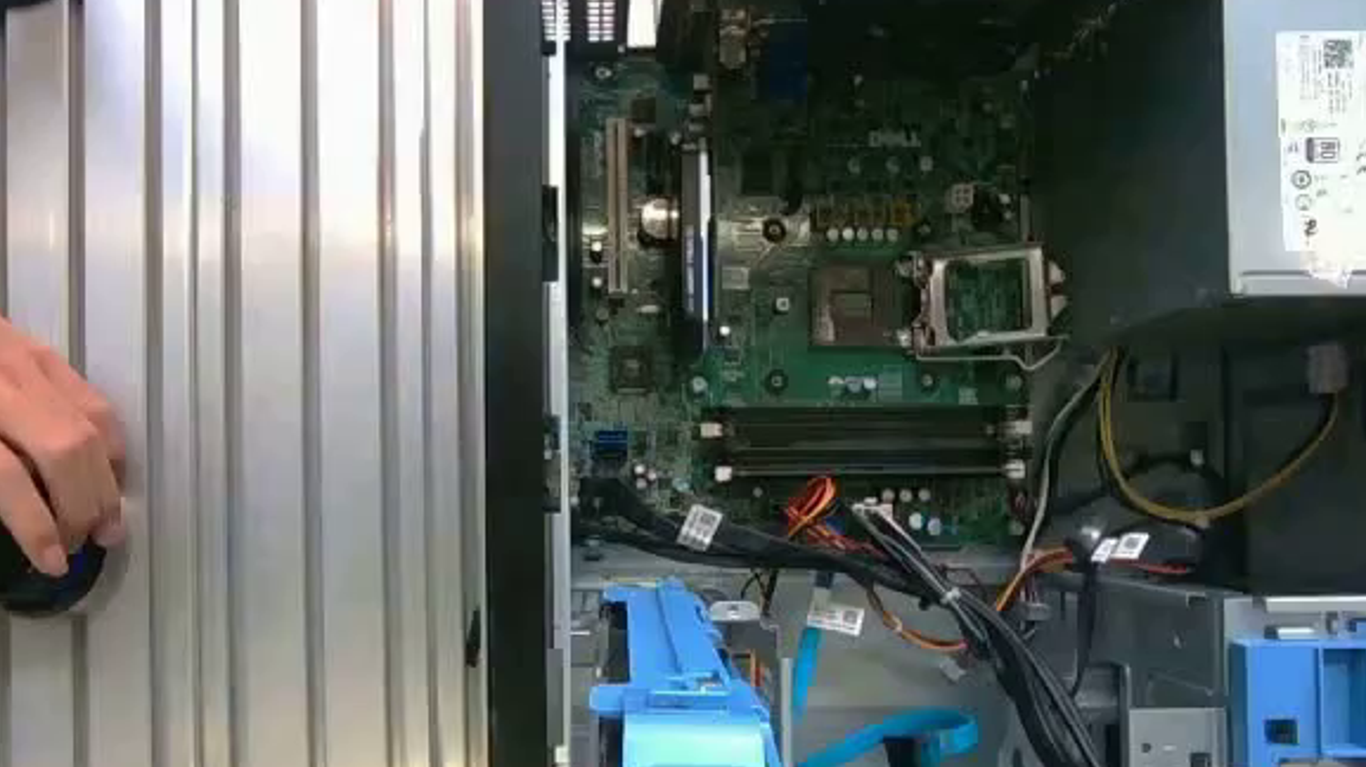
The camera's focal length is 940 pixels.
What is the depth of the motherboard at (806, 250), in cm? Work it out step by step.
Real size ≈ 20.0 cm
Edges: (791, 492), (817, 93)
Size in pixels = √((817 - 791)² + (492 - 93)²) = 400 px
Depth = focal length × real size / size in pixels = 940 × 20.0 / 400 = 47.0 cm
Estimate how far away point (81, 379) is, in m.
0.460
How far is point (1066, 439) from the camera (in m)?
0.464
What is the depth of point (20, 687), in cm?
47.2
